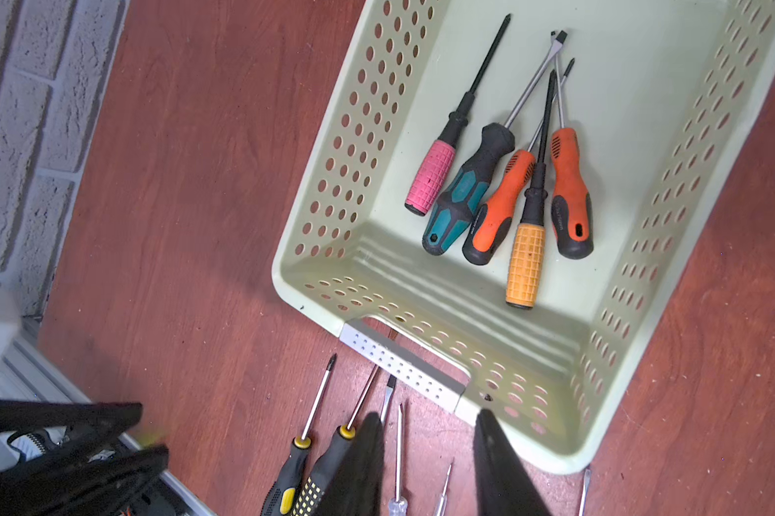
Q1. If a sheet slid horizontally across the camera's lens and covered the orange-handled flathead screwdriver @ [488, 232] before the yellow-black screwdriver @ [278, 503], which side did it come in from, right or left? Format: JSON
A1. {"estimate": "right"}

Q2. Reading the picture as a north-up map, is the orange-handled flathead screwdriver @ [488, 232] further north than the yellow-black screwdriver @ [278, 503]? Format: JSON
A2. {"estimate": "yes"}

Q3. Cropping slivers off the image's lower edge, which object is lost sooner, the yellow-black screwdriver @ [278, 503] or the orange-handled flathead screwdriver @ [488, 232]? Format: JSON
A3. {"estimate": "the yellow-black screwdriver"}

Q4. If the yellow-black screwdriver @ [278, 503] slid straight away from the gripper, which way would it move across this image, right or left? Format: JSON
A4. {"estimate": "left"}

